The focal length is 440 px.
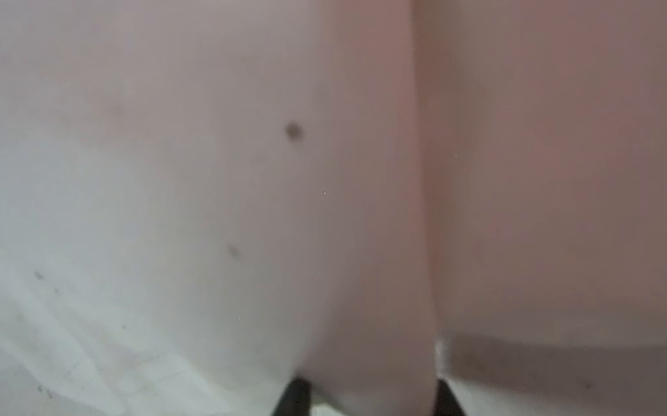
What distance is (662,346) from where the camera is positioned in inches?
3.36

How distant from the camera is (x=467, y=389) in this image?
0.11 metres

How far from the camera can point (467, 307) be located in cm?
10.2

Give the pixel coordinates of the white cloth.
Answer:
(234, 102)

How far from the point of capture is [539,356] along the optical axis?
0.314 ft

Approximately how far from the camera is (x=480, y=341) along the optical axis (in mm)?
100
